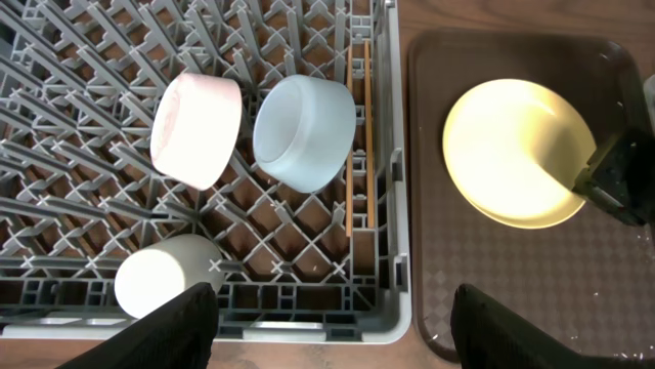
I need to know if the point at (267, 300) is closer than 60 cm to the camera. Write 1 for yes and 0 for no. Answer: 1
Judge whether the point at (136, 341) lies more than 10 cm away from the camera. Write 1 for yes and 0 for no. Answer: 0
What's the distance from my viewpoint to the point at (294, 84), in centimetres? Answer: 30.5 cm, roughly.
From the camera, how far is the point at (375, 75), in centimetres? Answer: Depth: 40.3 cm.
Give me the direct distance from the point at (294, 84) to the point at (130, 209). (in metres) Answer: Close to 0.212 m.
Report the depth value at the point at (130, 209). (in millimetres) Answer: It's 341 mm away.
